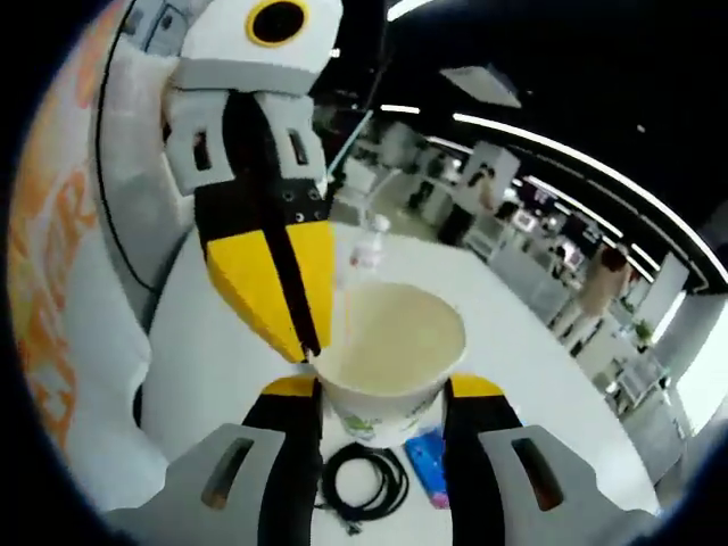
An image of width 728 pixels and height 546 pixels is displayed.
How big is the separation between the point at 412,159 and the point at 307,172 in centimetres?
494.8

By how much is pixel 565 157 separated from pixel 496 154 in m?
1.32

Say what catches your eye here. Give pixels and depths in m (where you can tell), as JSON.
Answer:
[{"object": "bottle", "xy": [370, 242], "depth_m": 0.455}, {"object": "paper bowl", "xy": [393, 353]}, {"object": "coiled cable", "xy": [362, 481]}, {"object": "counter", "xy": [216, 353], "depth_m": 0.268}, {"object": "small flat packet", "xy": [427, 464], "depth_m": 0.236}]

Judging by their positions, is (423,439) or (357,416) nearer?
(357,416)

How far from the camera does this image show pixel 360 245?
461 mm

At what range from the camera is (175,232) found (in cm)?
39.2

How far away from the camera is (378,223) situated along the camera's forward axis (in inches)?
17.40

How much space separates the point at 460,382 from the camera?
0.09 m

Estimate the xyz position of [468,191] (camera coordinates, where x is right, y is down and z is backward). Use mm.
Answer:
(1286, -1060, -3141)

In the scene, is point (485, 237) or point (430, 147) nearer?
point (485, 237)

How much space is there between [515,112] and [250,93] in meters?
4.30

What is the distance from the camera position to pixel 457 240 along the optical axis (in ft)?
10.83

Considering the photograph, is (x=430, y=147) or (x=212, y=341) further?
(x=430, y=147)

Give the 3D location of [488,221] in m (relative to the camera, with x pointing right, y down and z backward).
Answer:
(1.390, -0.564, -2.758)

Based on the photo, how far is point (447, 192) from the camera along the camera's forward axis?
392.1 cm

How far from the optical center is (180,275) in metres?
0.34

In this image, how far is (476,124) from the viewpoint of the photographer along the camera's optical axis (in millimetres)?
3879

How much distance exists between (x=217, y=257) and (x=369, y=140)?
5.22 meters
